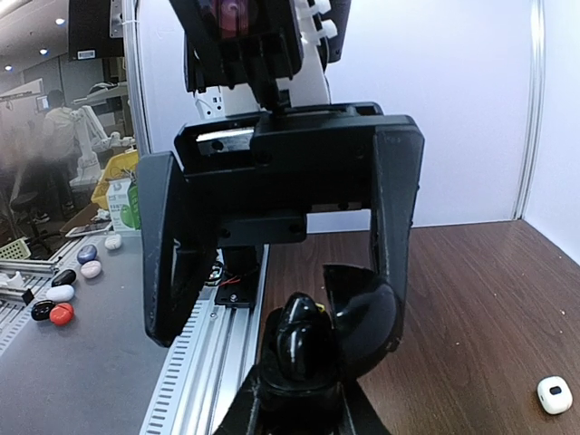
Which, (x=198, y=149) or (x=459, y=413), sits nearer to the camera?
(x=198, y=149)

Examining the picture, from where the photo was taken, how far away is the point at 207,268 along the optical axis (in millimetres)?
146

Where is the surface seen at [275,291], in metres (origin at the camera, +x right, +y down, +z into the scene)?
(-0.032, 0.131, 0.523)

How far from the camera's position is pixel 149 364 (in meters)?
0.366

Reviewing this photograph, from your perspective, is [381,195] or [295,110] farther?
[295,110]

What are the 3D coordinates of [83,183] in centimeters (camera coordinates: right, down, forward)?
(-87.5, -13.4, 106.8)

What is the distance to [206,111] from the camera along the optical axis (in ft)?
1.505

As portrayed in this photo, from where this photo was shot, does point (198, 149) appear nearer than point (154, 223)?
No

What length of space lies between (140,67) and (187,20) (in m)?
0.668

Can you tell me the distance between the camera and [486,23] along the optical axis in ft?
1.788

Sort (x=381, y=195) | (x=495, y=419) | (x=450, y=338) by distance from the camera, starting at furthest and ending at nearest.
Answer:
(x=450, y=338)
(x=495, y=419)
(x=381, y=195)

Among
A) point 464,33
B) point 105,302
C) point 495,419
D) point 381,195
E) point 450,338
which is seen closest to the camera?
point 381,195

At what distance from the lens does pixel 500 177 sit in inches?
28.10

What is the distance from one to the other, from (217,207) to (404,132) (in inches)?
3.82

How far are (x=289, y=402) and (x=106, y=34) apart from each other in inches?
35.15

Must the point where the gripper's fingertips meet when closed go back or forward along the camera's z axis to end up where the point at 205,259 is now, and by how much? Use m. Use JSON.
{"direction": "forward", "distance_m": 0.054}

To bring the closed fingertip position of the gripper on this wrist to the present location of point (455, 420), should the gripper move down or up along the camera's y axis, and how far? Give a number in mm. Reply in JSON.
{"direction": "down", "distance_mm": 183}

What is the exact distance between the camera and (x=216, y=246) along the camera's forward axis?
160 mm

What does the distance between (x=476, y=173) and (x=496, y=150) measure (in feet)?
0.285

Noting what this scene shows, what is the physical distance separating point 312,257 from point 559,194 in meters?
0.654

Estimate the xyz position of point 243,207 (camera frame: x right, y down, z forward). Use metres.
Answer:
(-0.026, -0.004, 0.155)

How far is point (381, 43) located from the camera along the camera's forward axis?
1.908 feet

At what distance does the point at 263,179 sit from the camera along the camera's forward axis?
0.469ft

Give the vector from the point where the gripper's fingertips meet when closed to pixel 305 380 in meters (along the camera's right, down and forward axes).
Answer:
(0.001, -0.016, -0.027)

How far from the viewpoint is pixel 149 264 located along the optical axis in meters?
0.102

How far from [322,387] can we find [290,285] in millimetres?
479

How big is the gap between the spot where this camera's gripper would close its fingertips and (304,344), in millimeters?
33
